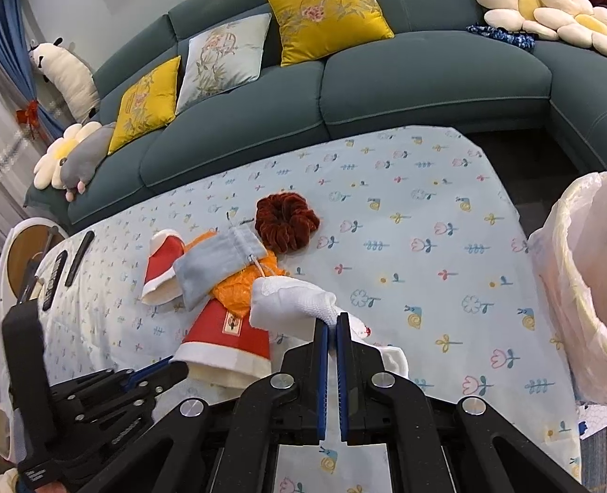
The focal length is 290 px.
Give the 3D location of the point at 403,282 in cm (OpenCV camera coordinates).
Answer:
(8.7, 3.1, 24.2)

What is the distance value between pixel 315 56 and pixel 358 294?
994mm

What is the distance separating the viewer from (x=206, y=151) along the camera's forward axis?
2.780 ft

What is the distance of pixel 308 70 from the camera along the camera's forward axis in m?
0.852

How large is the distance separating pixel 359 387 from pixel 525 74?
0.896 metres

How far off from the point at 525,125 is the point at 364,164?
2.300 feet

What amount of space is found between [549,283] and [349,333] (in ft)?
0.658

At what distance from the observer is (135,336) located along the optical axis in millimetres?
326

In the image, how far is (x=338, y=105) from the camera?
703 mm

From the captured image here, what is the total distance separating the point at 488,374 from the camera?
16.7 centimetres

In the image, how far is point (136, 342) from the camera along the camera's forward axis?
31.8cm

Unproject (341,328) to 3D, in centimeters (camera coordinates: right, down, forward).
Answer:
(1.4, 3.2, 11.0)

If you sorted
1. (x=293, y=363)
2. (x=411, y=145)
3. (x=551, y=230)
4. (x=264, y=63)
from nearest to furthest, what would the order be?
(x=293, y=363)
(x=551, y=230)
(x=411, y=145)
(x=264, y=63)

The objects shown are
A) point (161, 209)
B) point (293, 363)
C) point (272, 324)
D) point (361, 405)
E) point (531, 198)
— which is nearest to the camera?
point (361, 405)

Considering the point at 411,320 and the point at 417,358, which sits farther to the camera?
the point at 411,320

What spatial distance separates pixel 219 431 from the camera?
0.066 meters

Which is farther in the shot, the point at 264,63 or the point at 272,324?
the point at 264,63

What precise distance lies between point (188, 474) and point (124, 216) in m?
0.629

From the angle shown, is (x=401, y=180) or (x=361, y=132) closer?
(x=401, y=180)

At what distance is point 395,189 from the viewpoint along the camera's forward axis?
31.3cm

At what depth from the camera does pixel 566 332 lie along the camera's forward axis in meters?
0.150

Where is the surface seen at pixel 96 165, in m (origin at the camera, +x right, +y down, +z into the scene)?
(-1.019, -0.394, 1.113)

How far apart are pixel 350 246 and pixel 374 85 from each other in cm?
58.3
